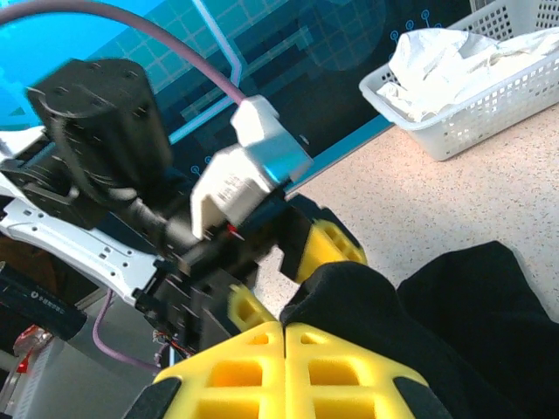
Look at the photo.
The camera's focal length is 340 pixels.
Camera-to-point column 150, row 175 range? From where the picture was taken, point column 150, row 175 is about 22 centimetres away.
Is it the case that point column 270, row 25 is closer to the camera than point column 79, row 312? Yes.
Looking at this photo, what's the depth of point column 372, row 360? The camera is separated from point column 372, row 360 by 7 centimetres.
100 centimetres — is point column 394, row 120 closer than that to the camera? Yes.
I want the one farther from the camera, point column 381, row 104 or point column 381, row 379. Ranking point column 381, row 104 and point column 381, row 379 by depth, the farther comes out as point column 381, row 104.
